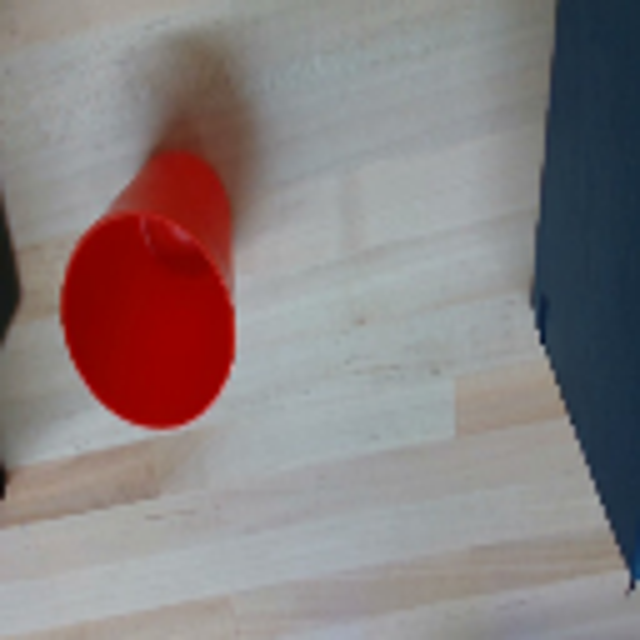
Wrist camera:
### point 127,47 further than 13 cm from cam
yes

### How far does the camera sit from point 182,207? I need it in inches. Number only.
9.6

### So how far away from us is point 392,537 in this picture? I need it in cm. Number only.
42.3

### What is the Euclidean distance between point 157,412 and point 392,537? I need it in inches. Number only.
8.8

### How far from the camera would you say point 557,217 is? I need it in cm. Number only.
30.0

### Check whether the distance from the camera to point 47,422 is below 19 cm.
no

